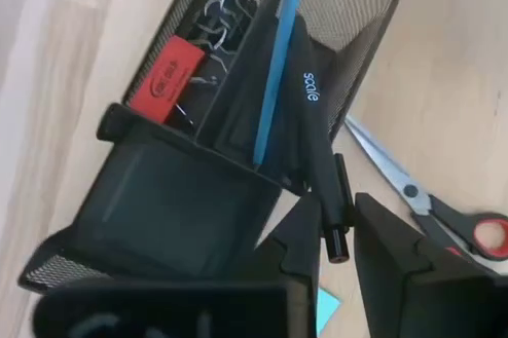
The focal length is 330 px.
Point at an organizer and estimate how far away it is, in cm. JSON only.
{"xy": [158, 227], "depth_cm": 22.0}
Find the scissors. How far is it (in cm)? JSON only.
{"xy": [431, 212], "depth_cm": 26.0}
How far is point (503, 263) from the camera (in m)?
0.28
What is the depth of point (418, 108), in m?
0.26
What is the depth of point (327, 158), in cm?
11.1
